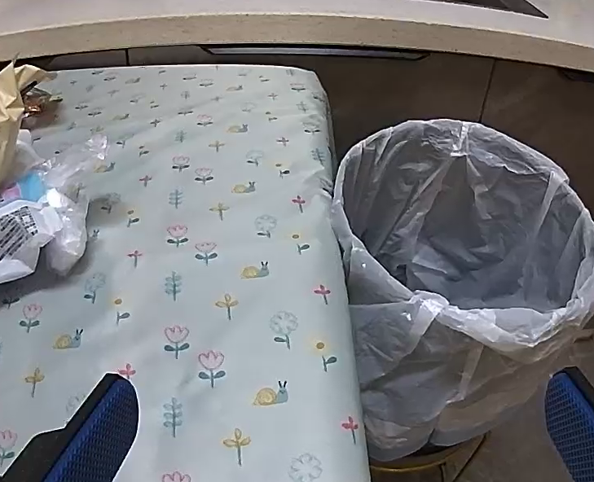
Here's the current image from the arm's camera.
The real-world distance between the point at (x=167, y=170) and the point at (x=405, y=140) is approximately 226 millimetres.
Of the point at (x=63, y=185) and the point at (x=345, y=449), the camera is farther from the point at (x=63, y=185).
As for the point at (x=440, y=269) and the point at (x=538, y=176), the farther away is the point at (x=440, y=269).
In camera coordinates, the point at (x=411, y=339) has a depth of 327 millimetres.
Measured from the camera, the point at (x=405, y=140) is 477 millimetres away.
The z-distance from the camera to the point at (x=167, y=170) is 434 millimetres.
